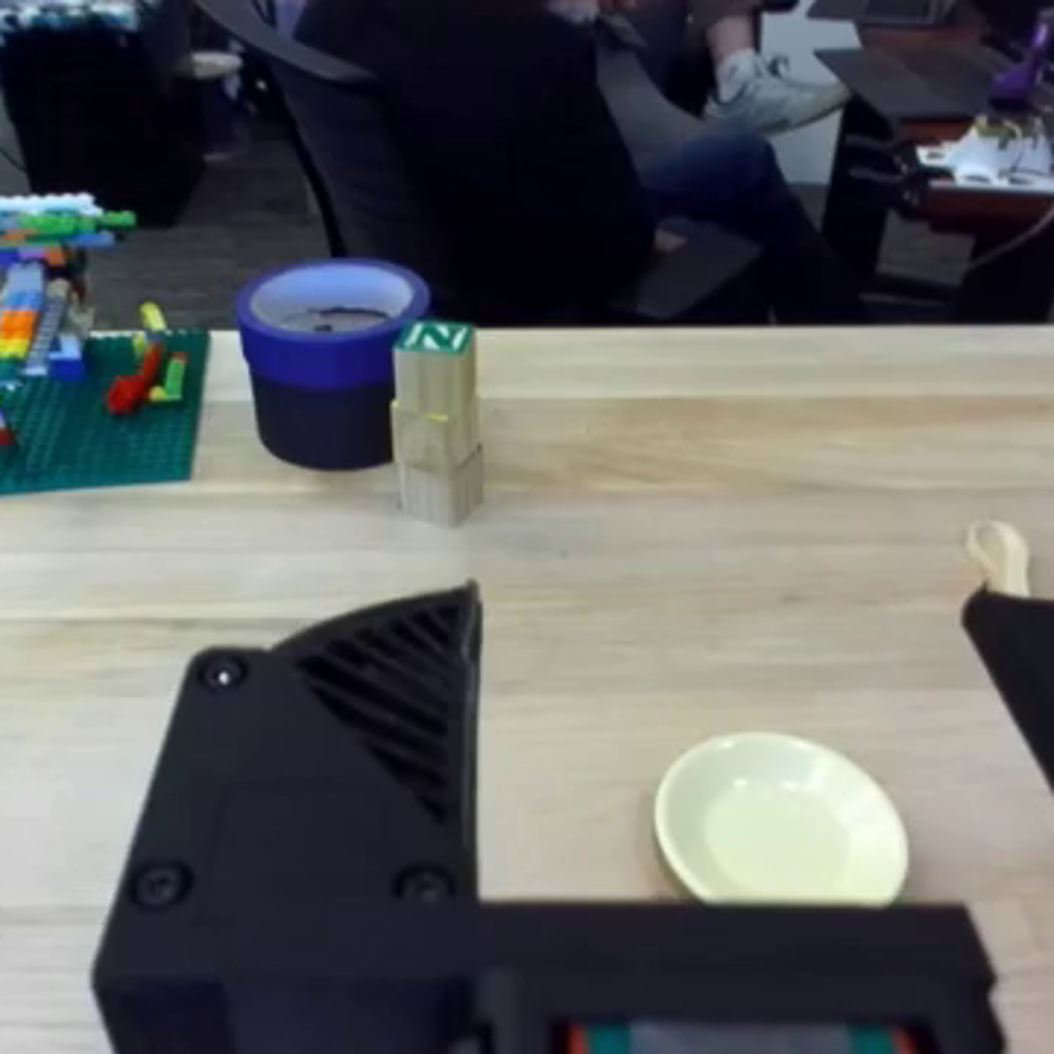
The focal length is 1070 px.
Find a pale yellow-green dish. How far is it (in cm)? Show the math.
Pixel: (777, 824)
Endpoints: (654, 814), (899, 820)
Apparent size = √((899 - 654)² + (820 - 814)²) = 245 px
Real size ≈ 7.9 cm
Distance from the camera = focal length × real size / apparent size = 1070 × 7.9 / 245 = 34.5 cm
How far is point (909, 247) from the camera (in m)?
2.752
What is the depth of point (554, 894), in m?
0.339
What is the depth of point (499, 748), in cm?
38.8
